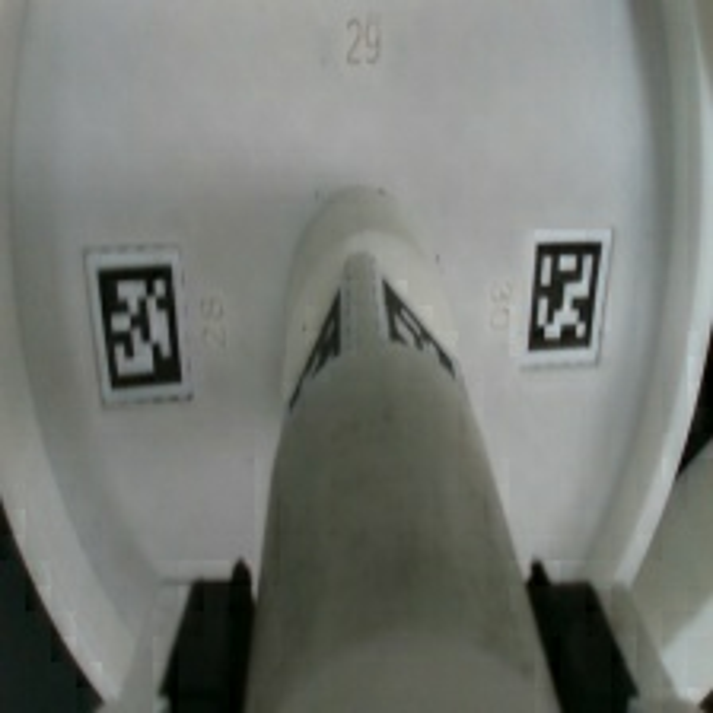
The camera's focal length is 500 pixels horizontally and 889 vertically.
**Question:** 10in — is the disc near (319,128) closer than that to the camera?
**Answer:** Yes.

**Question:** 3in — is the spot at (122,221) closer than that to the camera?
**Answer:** No.

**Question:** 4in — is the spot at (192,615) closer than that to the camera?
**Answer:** Yes.

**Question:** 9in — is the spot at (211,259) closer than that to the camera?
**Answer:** Yes.

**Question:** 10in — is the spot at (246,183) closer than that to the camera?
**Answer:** Yes.

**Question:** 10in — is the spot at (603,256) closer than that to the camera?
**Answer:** Yes.

